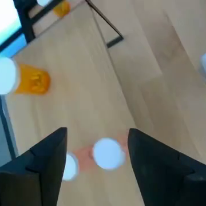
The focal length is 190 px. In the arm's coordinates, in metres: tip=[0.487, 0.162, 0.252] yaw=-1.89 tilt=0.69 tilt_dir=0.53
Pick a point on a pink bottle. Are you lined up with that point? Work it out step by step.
Pink bottle: pixel (107, 154)
Spot straight below the gripper: (165, 125)
Error right in the picture ≈ -0.018 m
Error up in the picture ≈ -0.020 m
Picture right, in the arm's axes = (cos(yaw), sin(yaw)) = (cos(-1.89), sin(-1.89)) = (-0.314, -0.949)
Picture up, in the arm's axes = (-sin(yaw), cos(yaw)) = (0.949, -0.314)
Move = error right × picture right + error up × picture up = -0.018 × (-0.314, -0.949) + (-0.020) × (0.949, -0.314) = (-0.013, 0.023) m
New position = tip + move = (0.487, 0.162) + (-0.013, 0.023) = (0.474, 0.185) m
Distance to move = √((-0.013)² + 0.023²) = 0.026 m
Lined up (within 0.02 m)? 0.026 ≥ 0.02, so no
